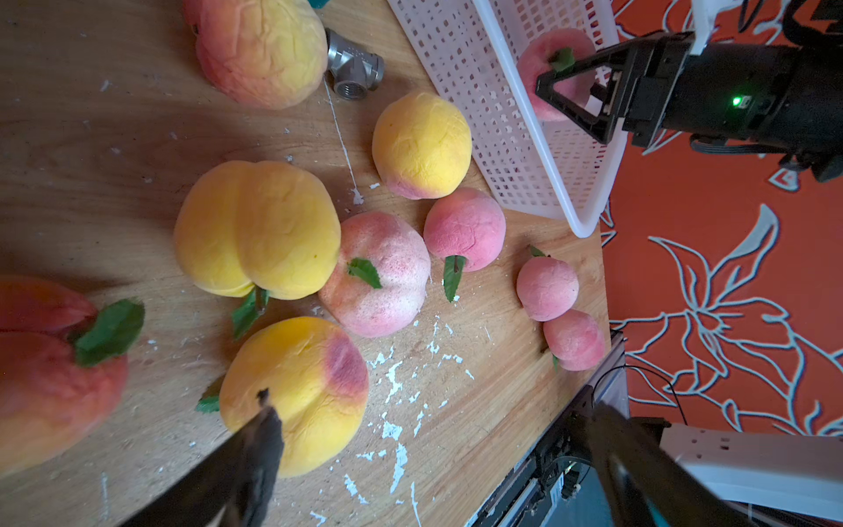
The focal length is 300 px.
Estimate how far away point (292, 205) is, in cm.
14.4
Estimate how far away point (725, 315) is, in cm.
55.8
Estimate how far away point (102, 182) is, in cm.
15.3
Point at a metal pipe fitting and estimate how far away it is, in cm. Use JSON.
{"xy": [355, 66], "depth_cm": 22.4}
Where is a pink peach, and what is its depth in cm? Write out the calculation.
Pixel: (466, 222)
Edge pixels: (430, 209), (502, 246)
Apparent size = √((502 - 430)² + (246 - 209)²) = 81 px
Real size ≈ 7.1 cm
Depth = focal length × real size / apparent size = 300 × 7.1 / 81 = 26.3 cm
